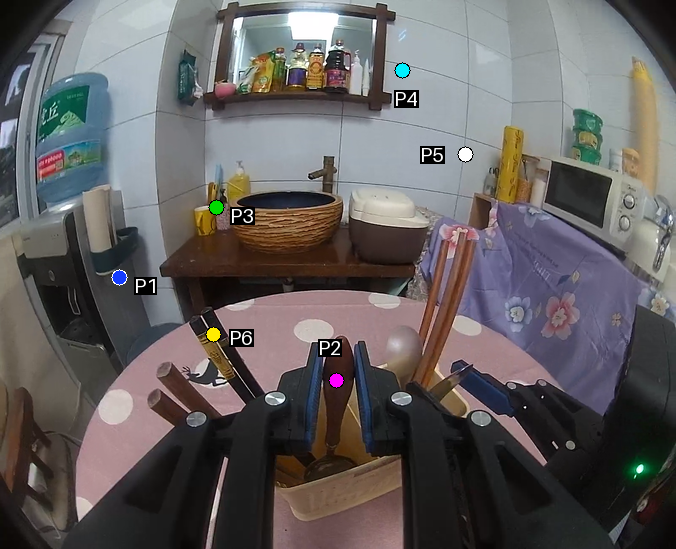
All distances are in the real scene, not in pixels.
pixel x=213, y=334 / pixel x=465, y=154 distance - 130.7cm
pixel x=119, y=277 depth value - 62.3cm
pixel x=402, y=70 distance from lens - 82.4cm
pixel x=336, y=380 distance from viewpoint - 11.1cm
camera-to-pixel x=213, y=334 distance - 12.9cm
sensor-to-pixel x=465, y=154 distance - 103.4cm
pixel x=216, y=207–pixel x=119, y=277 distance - 46.5cm
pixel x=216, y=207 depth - 90.8cm
